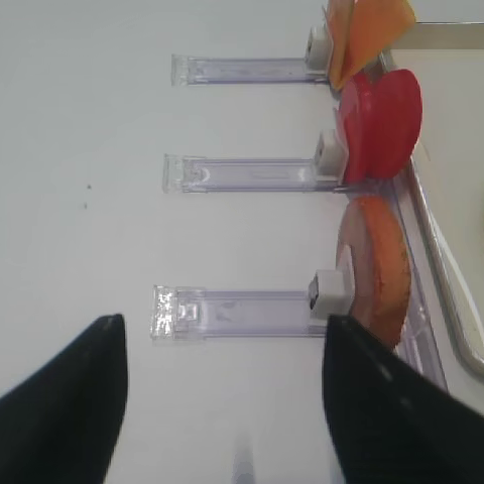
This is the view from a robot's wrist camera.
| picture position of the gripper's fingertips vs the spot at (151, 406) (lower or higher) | higher |
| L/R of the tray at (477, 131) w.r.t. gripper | right |
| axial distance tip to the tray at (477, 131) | 0.334 metres |
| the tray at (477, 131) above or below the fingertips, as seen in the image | above |
